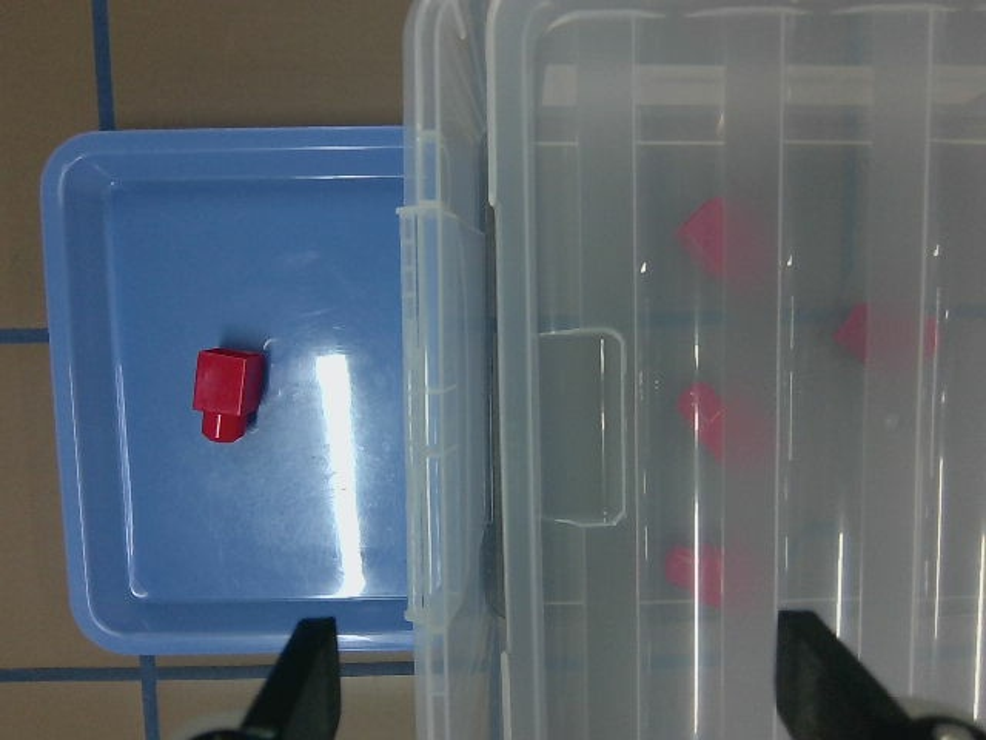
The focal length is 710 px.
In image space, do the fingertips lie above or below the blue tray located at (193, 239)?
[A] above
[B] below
B
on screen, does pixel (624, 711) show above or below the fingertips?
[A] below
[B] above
A
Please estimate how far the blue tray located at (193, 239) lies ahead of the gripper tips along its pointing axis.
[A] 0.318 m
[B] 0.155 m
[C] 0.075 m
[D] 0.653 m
A
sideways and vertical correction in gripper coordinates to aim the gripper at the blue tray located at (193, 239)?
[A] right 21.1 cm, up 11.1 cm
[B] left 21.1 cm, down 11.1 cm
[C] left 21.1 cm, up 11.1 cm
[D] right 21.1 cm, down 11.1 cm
C
